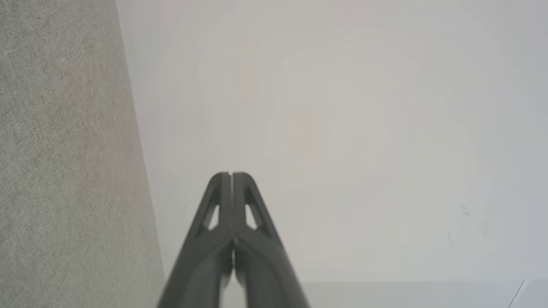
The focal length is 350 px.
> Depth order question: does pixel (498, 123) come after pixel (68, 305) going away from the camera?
yes
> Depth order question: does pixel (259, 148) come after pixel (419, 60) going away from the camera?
yes
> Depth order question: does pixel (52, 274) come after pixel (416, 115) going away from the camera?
no
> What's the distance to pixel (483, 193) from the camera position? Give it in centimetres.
68.0
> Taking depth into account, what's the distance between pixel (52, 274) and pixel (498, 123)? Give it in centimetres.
64.1
